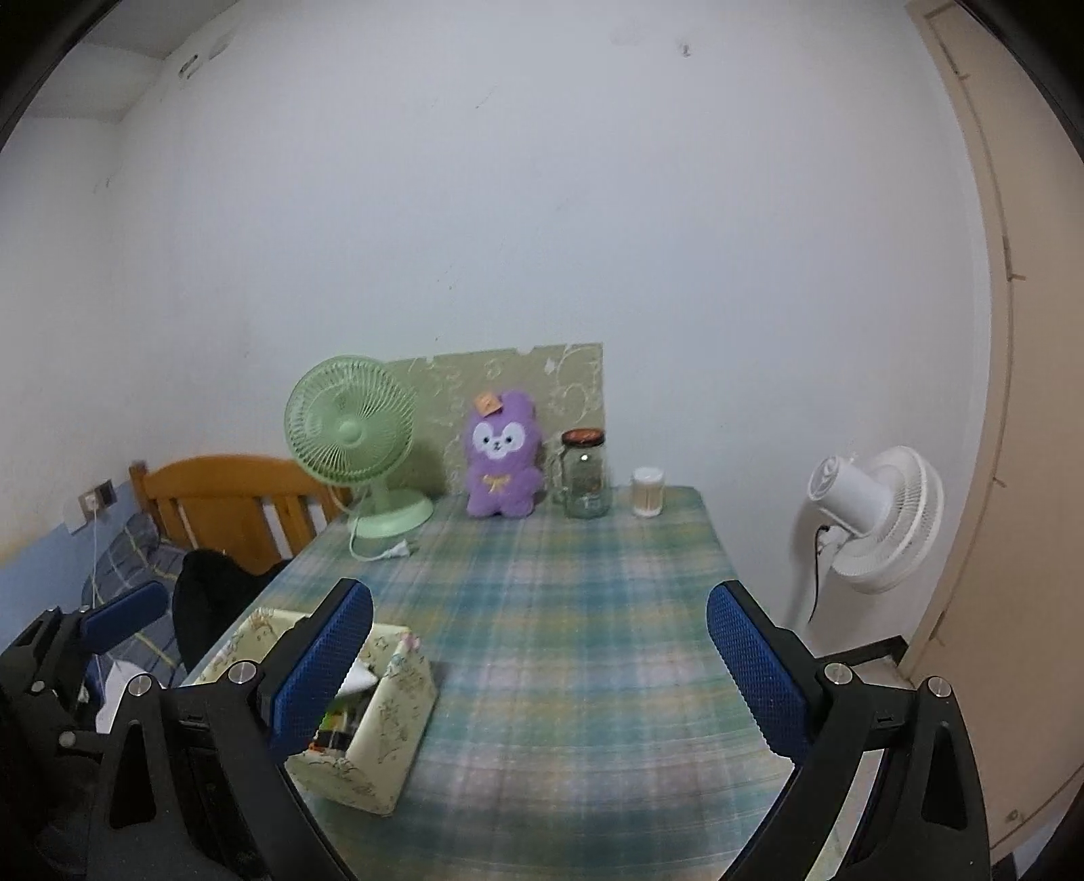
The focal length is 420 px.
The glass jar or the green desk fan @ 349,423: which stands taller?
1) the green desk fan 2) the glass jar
1) the green desk fan
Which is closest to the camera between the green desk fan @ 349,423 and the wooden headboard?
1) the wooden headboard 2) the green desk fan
2) the green desk fan
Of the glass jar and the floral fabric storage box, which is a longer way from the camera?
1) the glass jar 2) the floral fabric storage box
1) the glass jar
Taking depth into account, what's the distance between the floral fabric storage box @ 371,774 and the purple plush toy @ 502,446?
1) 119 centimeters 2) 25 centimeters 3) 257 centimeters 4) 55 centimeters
4) 55 centimeters
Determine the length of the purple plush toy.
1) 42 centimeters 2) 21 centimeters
2) 21 centimeters
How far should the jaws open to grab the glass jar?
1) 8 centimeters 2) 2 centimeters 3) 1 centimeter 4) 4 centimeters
1) 8 centimeters
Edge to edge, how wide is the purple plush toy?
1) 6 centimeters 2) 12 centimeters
2) 12 centimeters
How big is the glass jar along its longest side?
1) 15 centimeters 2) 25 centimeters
1) 15 centimeters
